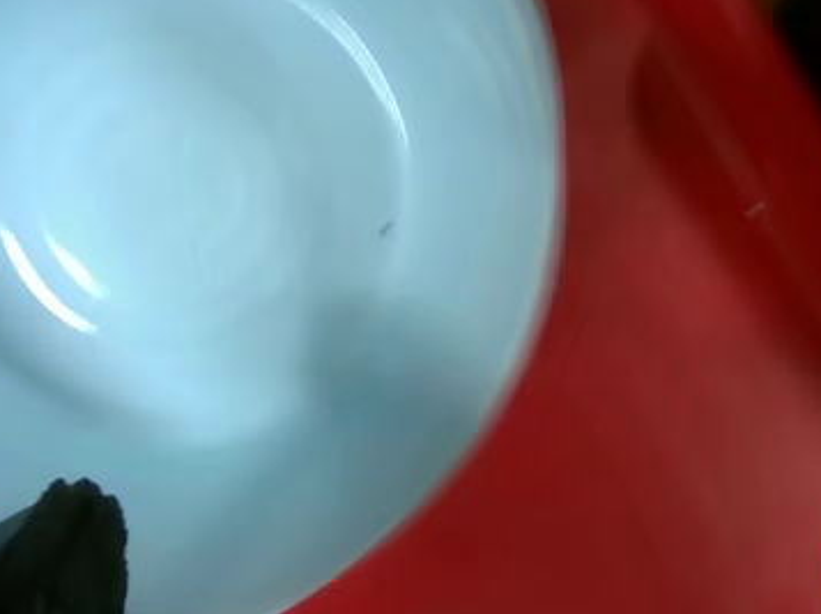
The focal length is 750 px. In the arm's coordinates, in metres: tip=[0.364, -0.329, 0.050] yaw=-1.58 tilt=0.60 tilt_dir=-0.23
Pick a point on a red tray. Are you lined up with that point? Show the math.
Red tray: pixel (750, 375)
Spot straight below the gripper: (439, 472)
Offset right in the picture ≈ 0.071 m
Offset up in the picture ≈ 0.017 m
Picture right, in the arm's axes = (cos(yaw), sin(yaw)) = (cos(-1.58), sin(-1.58)) = (-0.009, -1.000)
Picture up, in the arm's axes = (-sin(yaw), cos(yaw)) = (1.000, -0.009)
Move = offset right · picture right + offset up · picture up = 0.071 · (-0.009, -1.000) + 0.017 · (1.000, -0.009) = (0.016, -0.071) m
Goal = tip + move = (0.364, -0.329) + (0.016, -0.071) = (0.380, -0.400) m
Distance to move = √(0.016² + (-0.071)²) = 0.073 m
Lined up (within 0.02 m)? 0.073 ≥ 0.02, so no
